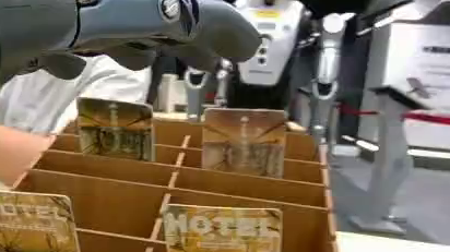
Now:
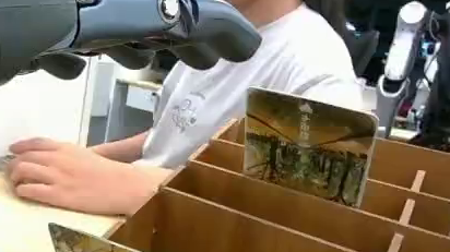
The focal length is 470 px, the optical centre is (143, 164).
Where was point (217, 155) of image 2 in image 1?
[63, 144]
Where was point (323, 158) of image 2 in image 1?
[128, 135]
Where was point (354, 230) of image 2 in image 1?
[150, 174]
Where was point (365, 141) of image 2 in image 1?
[148, 121]
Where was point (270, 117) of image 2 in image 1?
[93, 114]
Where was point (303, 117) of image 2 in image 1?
[112, 111]
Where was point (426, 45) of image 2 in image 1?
hidden
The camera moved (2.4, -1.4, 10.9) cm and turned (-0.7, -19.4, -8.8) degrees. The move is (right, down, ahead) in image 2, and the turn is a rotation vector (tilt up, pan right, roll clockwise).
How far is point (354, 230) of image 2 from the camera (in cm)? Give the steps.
In image 1: (150, 174)
Lens distortion: small
With the camera's turn undone = (150, 174) rotated by (0.7, 19.4, 8.8) degrees = (314, 183)
Disparity in y = 183 − 230 = -47 px
Pixels from centre = 183 − 164 = 19 px
Depth = (focal length × move down − pixels from centre × move ahead) / disparity = (470 × (-1.4) − 19 × 10.9) / (-47) = (-658 − 207.1) / (-47) = -865.1 / (-47) = 18.4 cm
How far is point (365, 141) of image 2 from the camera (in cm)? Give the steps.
In image 1: (148, 121)
Lens distortion: small
With the camera's turn undone = (148, 121) rotated by (0.7, 19.4, 8.8) degrees = (321, 126)
Disparity in x = 321 − 365 = -44 px
Pixels from centre = 321 − 143 = 178 px
Depth = (focal length × move right − pixels from centre × move ahead) / disparity = (470 × 2.4 − 178 × 10.9) / (-44) = (1128 − 1940.2) / (-44) = -812.2 / (-44) = 18.5 cm
